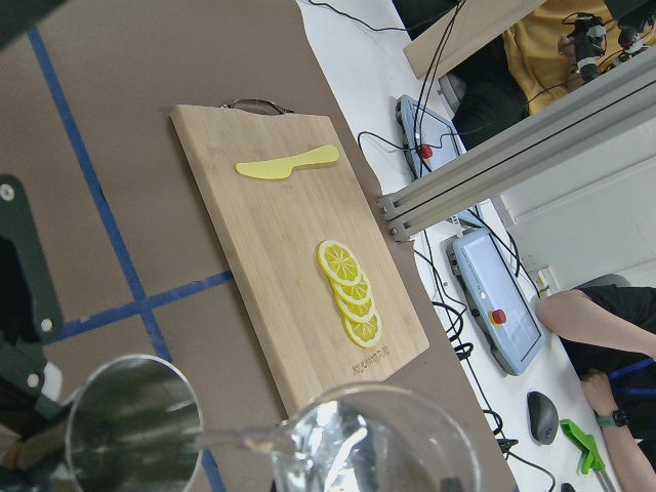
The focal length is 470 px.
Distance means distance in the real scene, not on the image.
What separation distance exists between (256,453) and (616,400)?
1189 millimetres

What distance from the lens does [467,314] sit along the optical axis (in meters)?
0.94

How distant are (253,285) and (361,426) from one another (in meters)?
0.29

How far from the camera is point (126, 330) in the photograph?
35.3 centimetres

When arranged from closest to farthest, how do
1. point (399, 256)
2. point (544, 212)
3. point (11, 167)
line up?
1. point (11, 167)
2. point (399, 256)
3. point (544, 212)

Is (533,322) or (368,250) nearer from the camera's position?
(368,250)

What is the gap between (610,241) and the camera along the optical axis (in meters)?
2.22

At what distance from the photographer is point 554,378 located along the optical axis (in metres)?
1.11

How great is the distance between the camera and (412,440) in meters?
0.16

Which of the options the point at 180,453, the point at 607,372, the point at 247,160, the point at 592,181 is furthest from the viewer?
the point at 592,181

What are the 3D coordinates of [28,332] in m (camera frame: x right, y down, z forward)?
(-0.103, 0.030, 0.162)

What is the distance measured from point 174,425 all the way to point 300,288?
31.1 centimetres

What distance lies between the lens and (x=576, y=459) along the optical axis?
1.03 metres

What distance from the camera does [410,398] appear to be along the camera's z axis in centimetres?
16.6

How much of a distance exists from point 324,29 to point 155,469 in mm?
980

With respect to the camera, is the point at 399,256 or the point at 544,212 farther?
the point at 544,212

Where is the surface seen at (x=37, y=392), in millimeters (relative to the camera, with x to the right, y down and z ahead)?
(-100, 51, 162)

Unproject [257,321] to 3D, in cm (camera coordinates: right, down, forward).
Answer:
(-6.5, 7.0, 42.9)

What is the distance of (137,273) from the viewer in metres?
0.38

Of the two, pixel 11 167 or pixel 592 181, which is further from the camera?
pixel 592 181

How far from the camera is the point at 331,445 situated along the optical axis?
140 mm

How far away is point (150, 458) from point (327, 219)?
400 mm

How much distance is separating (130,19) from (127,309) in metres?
0.30
